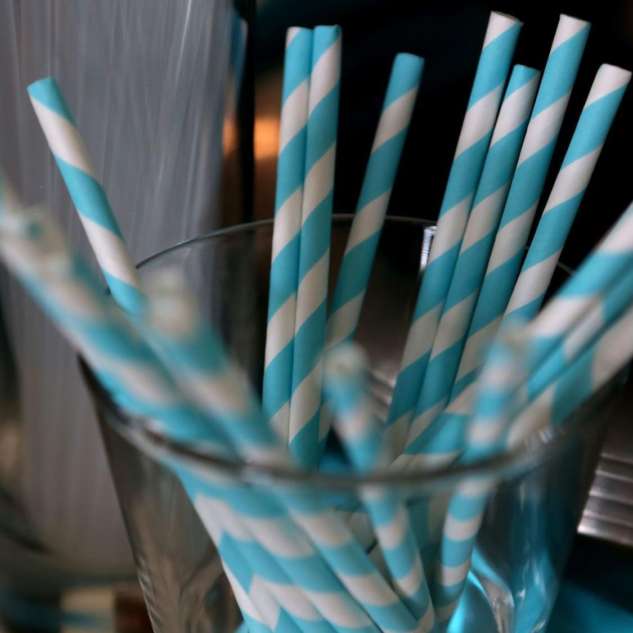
So how far away from us is the glass rim at (x=336, y=480) in this picture? Answer: About 29.1 centimetres.
Find the distance between the paper straw at (x=452, y=219) and the camera. Answer: 36.4 centimetres or so.
What is the depth value of the blue and white striped straw at (x=148, y=393)? Answer: It's 28.1 centimetres away.
